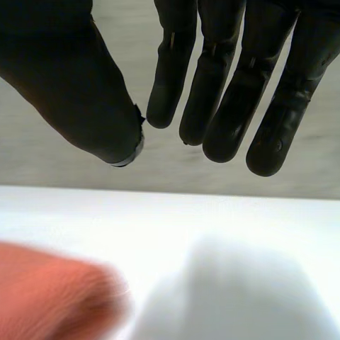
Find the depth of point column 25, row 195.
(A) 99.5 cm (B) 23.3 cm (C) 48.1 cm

C

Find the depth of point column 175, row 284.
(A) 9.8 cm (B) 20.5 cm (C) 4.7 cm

B

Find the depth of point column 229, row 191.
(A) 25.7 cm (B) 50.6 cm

B

